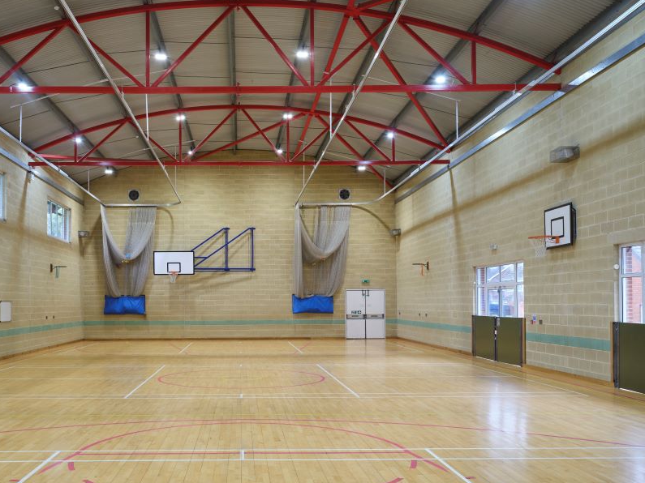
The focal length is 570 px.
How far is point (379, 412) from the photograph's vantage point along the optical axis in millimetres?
7907

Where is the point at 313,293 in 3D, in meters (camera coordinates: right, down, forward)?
(-0.46, 2.07, 22.06)

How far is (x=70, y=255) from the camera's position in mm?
19724

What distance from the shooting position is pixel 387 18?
10994mm

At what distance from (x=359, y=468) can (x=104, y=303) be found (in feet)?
59.3

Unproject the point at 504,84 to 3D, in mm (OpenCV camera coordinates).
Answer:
(3758, -3281, 13342)

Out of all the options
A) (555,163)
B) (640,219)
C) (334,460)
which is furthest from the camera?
(555,163)

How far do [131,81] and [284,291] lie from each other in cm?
1050

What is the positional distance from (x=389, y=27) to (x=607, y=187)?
4.61 metres

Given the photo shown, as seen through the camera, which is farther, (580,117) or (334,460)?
(580,117)

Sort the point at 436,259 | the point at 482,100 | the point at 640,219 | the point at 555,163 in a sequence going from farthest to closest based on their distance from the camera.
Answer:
the point at 436,259 → the point at 482,100 → the point at 555,163 → the point at 640,219

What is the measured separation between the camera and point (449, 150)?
697 inches

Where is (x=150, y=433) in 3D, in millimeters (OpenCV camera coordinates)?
(-2005, 2240, 6239)

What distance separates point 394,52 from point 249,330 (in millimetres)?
12043

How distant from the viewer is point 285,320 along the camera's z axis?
21.9 m

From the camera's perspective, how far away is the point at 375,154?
2105 cm

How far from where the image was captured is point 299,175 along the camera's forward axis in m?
22.4

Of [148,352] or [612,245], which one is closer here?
[612,245]

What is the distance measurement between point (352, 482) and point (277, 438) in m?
1.65

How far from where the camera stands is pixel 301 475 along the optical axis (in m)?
4.91

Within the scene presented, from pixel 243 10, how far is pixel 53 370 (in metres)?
8.57

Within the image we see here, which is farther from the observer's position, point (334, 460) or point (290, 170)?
point (290, 170)

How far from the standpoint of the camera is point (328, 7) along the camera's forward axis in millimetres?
11272
